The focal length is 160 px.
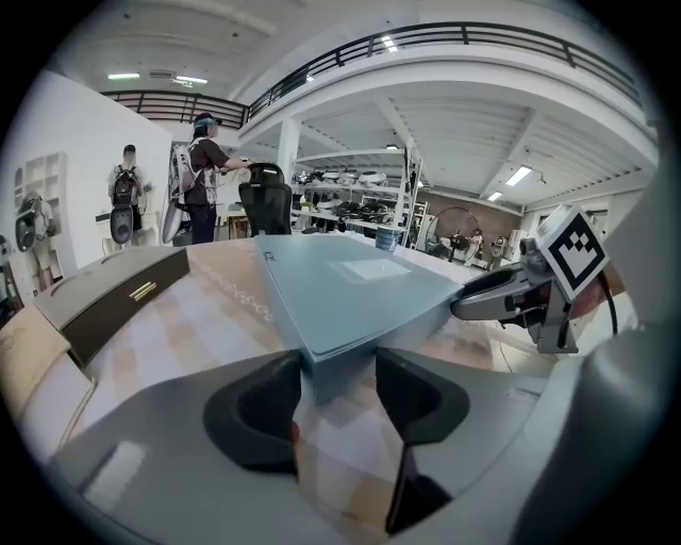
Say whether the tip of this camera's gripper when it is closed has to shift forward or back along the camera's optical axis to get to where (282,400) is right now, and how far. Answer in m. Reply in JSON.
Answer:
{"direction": "back", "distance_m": 0.039}

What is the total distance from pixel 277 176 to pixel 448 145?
357.2cm

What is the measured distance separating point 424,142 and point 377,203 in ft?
7.631

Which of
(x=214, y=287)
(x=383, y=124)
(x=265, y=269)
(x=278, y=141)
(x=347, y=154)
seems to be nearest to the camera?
(x=265, y=269)

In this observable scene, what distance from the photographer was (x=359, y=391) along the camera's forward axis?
0.367 ft

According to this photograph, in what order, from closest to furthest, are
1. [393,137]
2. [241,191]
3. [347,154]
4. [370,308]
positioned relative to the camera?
[370,308], [241,191], [347,154], [393,137]

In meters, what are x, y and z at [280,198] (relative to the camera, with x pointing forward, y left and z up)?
(1.032, 0.416, 0.507)

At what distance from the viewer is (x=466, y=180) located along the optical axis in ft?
12.814

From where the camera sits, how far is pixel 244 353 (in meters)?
0.125

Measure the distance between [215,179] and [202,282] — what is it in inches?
62.02

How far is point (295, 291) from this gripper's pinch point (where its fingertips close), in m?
0.057

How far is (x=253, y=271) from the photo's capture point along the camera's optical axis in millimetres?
283

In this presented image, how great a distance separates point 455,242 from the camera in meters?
1.580

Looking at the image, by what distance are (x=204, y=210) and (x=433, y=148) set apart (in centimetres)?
426.8

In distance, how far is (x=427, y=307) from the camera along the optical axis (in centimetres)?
13.0

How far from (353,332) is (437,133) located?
3.750m

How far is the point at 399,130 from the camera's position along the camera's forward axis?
84.78 inches

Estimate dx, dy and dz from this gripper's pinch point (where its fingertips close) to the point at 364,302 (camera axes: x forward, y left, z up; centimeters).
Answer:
(0.5, -1.0, 3.0)

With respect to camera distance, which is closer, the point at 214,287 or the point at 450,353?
the point at 450,353

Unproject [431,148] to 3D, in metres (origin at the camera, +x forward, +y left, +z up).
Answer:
(2.782, -2.047, 2.737)

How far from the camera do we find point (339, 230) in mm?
2799

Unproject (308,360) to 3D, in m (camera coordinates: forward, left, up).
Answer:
(0.080, 0.017, -0.049)

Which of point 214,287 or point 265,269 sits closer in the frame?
point 265,269

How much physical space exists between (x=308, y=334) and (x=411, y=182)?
2.381 metres

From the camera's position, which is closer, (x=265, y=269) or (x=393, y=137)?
(x=265, y=269)

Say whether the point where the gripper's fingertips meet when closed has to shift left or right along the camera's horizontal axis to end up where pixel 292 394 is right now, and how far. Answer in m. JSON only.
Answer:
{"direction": "left", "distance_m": 0.035}

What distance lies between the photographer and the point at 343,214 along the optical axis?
6.679ft
